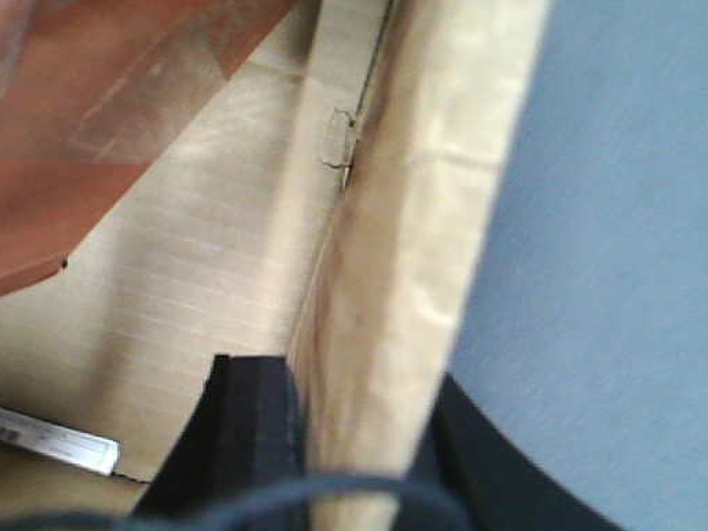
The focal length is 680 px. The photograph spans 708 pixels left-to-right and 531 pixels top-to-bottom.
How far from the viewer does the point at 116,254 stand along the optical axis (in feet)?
0.837

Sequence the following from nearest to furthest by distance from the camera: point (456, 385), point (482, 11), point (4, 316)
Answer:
point (482, 11), point (456, 385), point (4, 316)

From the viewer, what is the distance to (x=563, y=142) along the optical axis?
0.892 ft

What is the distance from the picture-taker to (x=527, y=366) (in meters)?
0.282

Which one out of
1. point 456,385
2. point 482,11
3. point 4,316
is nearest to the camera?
point 482,11

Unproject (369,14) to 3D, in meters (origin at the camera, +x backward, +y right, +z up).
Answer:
(-0.251, 0.006, 0.094)

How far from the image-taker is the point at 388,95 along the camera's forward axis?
0.084 m

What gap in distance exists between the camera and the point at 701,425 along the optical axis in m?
0.289

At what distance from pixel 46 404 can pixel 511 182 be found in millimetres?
197

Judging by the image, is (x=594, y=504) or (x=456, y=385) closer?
(x=456, y=385)

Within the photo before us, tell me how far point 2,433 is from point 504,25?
253 mm

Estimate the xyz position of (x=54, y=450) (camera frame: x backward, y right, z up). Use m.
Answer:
(-0.254, -0.111, -0.068)

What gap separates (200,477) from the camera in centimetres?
8.5

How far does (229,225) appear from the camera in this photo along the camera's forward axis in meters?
0.259

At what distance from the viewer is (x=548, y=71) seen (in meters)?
0.267

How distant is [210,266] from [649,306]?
17.5 cm

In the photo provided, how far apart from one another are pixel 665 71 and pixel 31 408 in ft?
0.905

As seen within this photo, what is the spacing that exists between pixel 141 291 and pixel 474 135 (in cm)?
21.6

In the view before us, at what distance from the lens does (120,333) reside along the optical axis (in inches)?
10.18

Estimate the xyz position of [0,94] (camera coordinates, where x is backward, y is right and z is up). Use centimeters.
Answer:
(-10.0, -5.4, 2.6)

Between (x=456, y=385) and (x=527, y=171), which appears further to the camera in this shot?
(x=527, y=171)

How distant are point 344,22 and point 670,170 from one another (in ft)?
0.464

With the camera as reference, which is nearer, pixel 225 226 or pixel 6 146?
pixel 6 146
